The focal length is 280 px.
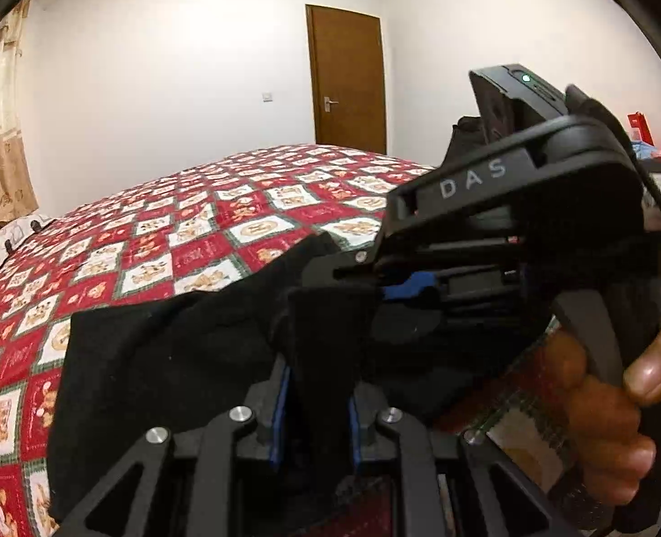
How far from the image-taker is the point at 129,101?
4.643 ft

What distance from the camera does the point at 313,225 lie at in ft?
1.179

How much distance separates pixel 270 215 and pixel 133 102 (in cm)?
212.4

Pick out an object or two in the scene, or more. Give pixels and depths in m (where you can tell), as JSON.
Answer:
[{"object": "dark bag", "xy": [465, 132], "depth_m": 1.957}, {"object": "black pants", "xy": [152, 368]}, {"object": "brown door", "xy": [347, 82], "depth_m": 2.338}]

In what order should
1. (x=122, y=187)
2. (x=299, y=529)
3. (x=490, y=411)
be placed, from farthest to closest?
(x=122, y=187), (x=490, y=411), (x=299, y=529)

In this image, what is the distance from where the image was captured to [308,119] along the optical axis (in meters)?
2.365

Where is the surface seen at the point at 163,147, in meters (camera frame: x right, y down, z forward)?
(-1.289, -0.989, 1.743)

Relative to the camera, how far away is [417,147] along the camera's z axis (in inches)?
102.96

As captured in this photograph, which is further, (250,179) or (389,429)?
(250,179)

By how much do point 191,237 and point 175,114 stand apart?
202.6cm

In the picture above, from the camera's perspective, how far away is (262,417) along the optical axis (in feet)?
0.236

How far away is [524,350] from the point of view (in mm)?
146

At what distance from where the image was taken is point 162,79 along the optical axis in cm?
149.8

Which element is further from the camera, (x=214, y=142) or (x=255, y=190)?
(x=214, y=142)

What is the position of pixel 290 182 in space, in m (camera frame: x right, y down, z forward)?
(-0.088, -0.196, 0.604)

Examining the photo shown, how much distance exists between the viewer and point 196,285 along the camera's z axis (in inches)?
10.49

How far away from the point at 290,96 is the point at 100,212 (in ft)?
6.832

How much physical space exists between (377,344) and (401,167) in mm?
703
